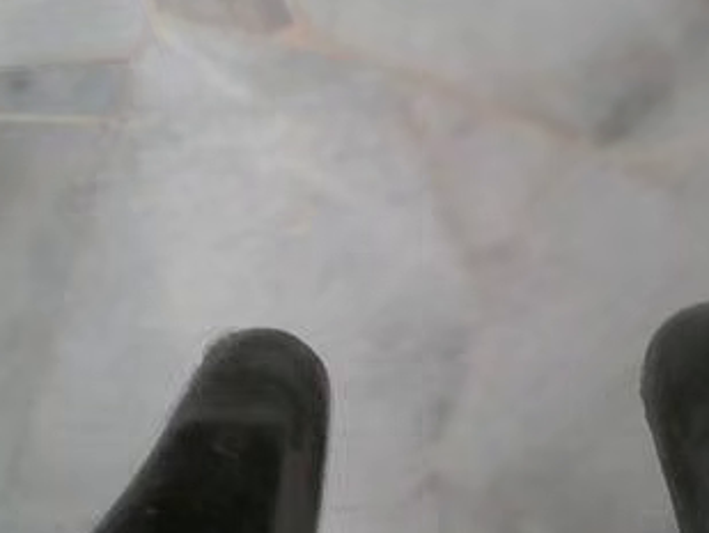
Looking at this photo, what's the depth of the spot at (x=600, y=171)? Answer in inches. ~24.5 inches
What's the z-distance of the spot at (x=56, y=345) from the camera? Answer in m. ~0.658 meters
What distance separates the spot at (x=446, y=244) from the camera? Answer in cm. ~62.9 centimeters
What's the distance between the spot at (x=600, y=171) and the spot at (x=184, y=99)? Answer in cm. ~28.9 centimeters
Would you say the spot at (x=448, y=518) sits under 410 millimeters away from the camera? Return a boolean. false
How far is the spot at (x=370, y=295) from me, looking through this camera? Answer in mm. ~631 millimeters
